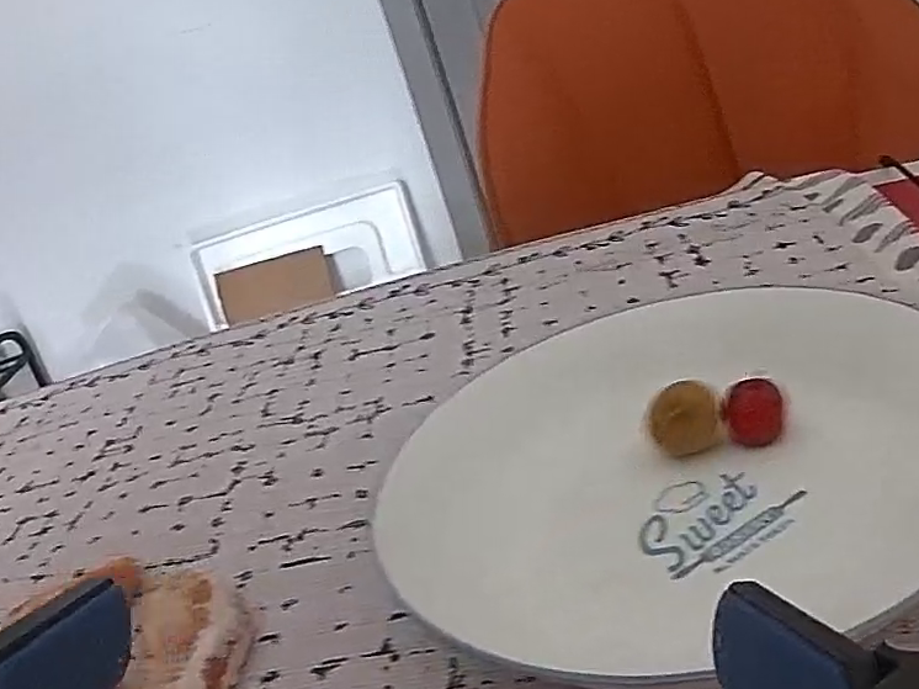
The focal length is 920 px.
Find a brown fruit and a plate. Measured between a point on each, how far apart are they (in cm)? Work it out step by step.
Brown fruit: at (681, 423), depth ≈ 31.6 cm
Plate: at (537, 534), depth ≈ 30.8 cm
Difference in the image plane ≈ 6.4 cm
Depth difference = 31.6 - 30.8 = 0.8 cm
Distance = √(difference in the image plane² + depth difference²) = √(6.4² + 0.8²) = 6.4 cm
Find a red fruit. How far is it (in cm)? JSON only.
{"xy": [757, 412], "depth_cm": 30.8}
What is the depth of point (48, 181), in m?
1.848
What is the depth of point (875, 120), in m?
0.748
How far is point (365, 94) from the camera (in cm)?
173.8
